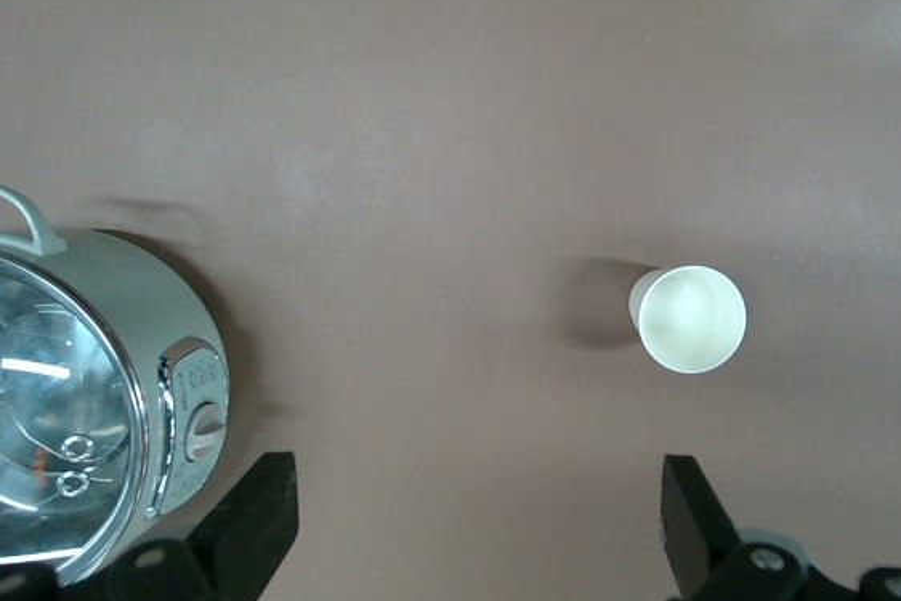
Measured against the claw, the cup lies right.
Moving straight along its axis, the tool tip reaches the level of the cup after 30.1 centimeters.
